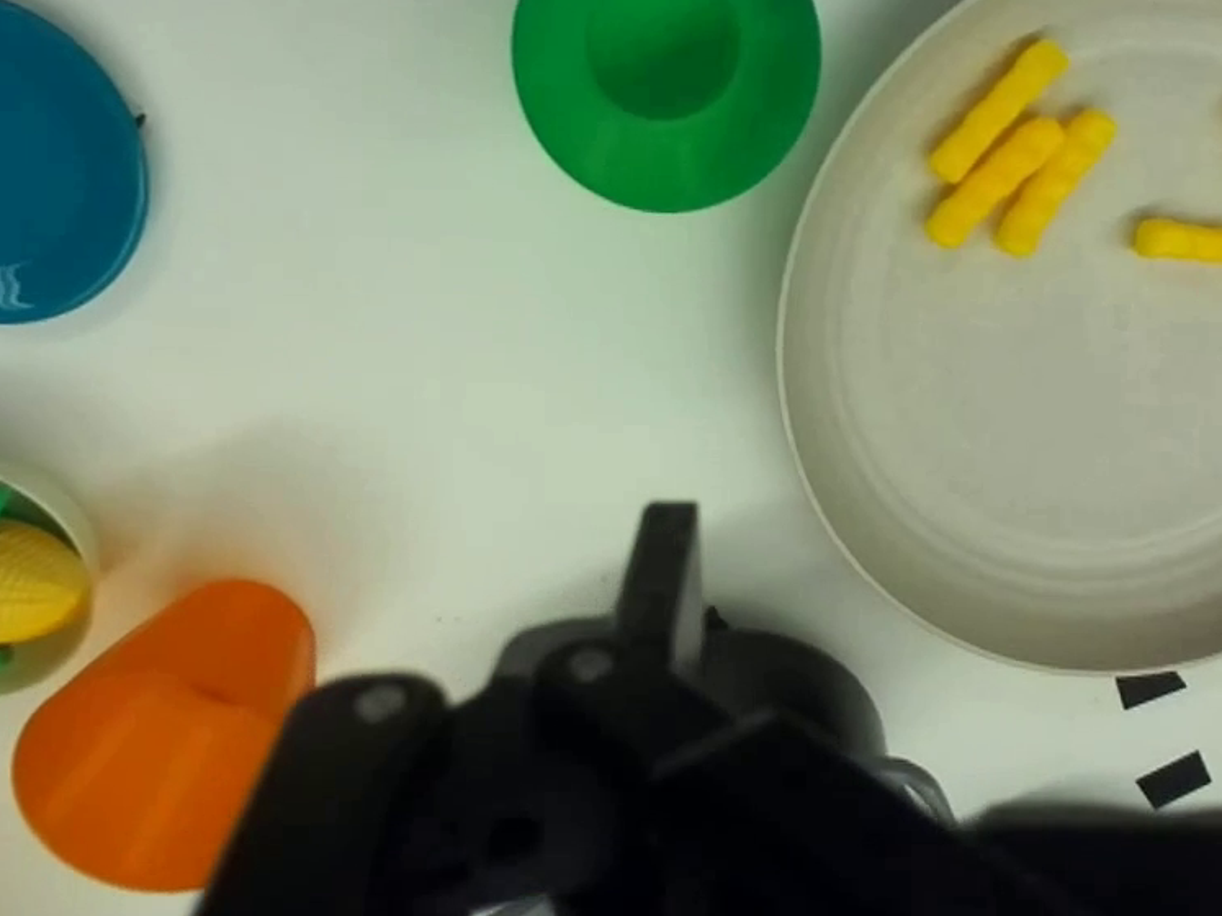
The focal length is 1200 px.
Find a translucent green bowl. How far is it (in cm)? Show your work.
Pixel: (668, 44)
Edges: (512, 51), (820, 51)
Size in the image = 820 - 512 = 308 px
Actual size ≈ 8.2 cm
Distance from the camera = focal length * actual size / size in the image = 1200 * 8.2 / 308 = 31.9 cm
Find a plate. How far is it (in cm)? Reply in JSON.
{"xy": [1103, 429], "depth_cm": 43.0}
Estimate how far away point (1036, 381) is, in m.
0.421
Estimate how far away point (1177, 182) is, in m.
0.401
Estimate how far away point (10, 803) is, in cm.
43.7
